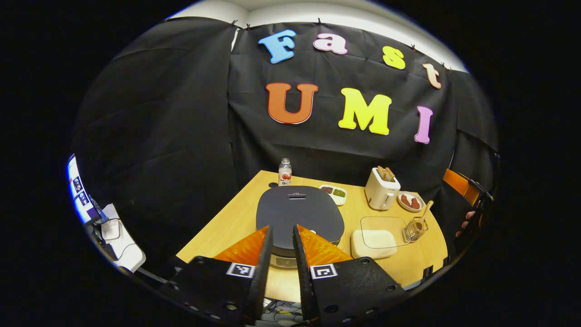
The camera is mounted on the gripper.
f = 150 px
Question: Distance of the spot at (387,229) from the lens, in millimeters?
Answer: 413mm

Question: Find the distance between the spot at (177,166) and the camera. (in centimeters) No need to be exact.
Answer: 61cm

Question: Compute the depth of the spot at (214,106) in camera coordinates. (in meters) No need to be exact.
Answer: 0.74m

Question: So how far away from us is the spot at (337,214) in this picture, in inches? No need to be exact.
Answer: 13in

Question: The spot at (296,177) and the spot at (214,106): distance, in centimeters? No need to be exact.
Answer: 72cm

